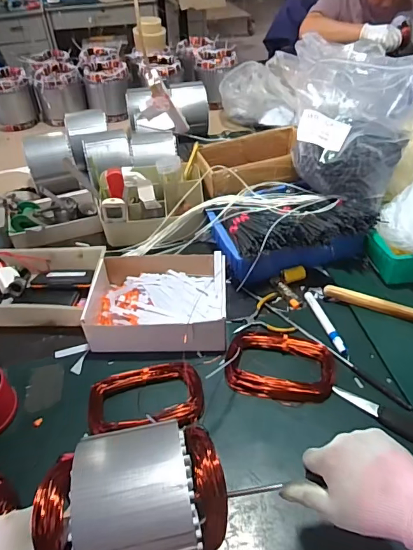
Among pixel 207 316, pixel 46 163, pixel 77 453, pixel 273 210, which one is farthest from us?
pixel 46 163

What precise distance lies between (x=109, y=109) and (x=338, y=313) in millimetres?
1124

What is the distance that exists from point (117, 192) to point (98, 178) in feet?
0.342

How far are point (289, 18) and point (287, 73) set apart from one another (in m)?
1.172

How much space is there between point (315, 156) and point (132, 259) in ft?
1.397

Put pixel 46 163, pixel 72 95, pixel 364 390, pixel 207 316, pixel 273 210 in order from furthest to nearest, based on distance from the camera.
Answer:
pixel 72 95 > pixel 46 163 > pixel 273 210 > pixel 207 316 > pixel 364 390

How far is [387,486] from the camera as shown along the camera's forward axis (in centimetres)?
38.3

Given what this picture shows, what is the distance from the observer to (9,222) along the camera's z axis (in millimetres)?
1004

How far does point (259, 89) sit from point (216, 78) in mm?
163

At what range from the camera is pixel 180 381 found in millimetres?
695

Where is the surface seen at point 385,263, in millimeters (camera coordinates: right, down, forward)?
(354, -23, 825)

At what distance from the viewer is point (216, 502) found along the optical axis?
0.380 m

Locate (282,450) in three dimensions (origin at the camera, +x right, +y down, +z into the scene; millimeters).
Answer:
(110, 253, 605)

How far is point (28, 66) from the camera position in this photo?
1.481m

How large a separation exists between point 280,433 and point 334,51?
1.172m

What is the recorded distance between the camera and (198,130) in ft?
4.530

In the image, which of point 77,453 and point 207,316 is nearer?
point 77,453

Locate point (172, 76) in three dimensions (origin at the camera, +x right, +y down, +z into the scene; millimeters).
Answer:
(-117, -687, 1448)

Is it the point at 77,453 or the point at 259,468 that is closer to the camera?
the point at 77,453

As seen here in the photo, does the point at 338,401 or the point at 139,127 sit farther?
the point at 139,127

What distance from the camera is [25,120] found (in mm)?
1499

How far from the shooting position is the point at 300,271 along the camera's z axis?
2.823 feet

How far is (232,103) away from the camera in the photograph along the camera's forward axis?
1.416m
